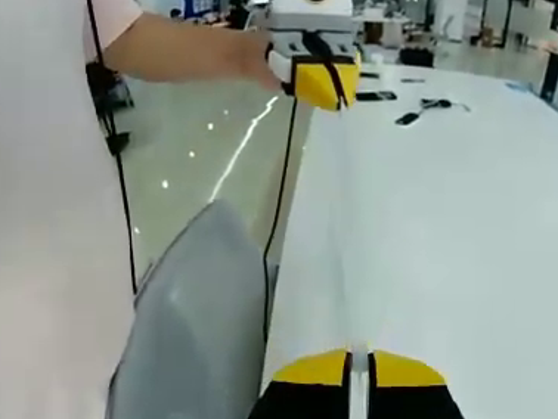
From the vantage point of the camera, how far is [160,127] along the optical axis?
3515 mm

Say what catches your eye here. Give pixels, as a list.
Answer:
- clear zip bag [344,222]

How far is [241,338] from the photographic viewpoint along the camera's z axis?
42.3 cm

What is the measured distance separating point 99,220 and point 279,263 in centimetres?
33.9

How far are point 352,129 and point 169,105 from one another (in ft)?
12.788

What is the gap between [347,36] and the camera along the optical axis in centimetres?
26.1

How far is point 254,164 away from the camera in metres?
2.638

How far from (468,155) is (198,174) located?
2.246 metres

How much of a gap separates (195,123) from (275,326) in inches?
134.13

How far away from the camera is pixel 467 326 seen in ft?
1.264

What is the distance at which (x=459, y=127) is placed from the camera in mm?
884

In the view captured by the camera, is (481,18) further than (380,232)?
Yes

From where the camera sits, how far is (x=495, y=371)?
319 millimetres

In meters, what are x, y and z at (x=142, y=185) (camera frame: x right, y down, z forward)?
(-1.237, -0.203, 2.594)

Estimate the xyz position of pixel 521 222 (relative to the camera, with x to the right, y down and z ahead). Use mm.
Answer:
(520, 31, 524)

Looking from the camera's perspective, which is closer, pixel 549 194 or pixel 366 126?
pixel 549 194

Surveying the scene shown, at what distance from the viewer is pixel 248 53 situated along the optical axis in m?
0.356

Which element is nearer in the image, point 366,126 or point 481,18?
point 366,126
